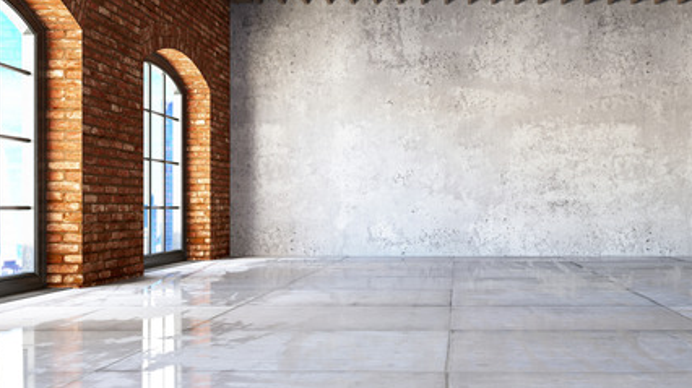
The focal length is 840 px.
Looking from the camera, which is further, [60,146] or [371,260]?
[371,260]

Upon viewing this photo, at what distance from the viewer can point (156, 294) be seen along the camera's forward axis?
7.30m

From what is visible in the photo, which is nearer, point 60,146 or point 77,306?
point 77,306

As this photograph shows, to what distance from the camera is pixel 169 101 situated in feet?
36.7

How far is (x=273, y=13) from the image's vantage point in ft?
40.1

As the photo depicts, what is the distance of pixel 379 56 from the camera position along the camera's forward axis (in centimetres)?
1200

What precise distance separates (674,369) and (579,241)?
8.01m

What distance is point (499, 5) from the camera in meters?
11.7

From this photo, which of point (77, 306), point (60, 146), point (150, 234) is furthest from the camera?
point (150, 234)

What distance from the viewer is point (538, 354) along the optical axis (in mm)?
4292

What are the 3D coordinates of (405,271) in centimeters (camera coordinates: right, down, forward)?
(66, 86, 935)

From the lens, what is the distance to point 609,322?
532cm

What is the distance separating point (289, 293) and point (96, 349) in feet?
9.11

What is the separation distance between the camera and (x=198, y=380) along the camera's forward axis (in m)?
3.86

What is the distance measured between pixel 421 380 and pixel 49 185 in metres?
5.06

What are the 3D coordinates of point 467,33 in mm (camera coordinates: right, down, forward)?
(1718, -2290, 11812)

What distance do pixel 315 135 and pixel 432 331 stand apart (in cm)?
738

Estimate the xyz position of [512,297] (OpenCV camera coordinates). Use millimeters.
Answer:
(1337, 836, 6726)

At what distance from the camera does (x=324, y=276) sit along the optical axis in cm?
890

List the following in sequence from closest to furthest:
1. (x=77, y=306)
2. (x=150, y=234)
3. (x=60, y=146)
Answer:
(x=77, y=306), (x=60, y=146), (x=150, y=234)

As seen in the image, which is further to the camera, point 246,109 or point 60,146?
point 246,109

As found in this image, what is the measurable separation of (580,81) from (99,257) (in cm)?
688

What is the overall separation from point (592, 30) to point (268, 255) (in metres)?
5.61
